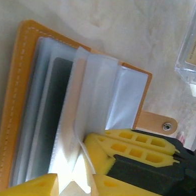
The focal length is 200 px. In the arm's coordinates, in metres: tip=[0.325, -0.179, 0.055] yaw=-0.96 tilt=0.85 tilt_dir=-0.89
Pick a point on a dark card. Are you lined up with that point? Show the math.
Dark card: pixel (59, 109)
Spot straight below the gripper: (27, 152)
Error right in the picture ≈ 0.027 m
Error up in the picture ≈ 0.019 m
Picture right, in the arm's axes = (cos(yaw), sin(yaw)) = (cos(-0.96), sin(-0.96)) = (0.574, -0.819)
Picture up, in the arm's axes = (-sin(yaw), cos(yaw)) = (0.819, 0.574)
Move = error right * picture right + error up * picture up = 0.027 * (0.574, -0.819) + 0.019 * (0.819, 0.574) = (0.031, -0.011) m
New position = tip + move = (0.325, -0.179) + (0.031, -0.011) = (0.356, -0.190) m
Length of the move = sqrt(0.031^2 + (-0.011)^2) = 0.033 m
Lined up (within 0.02 m)? 0.033 >= 0.02, so no
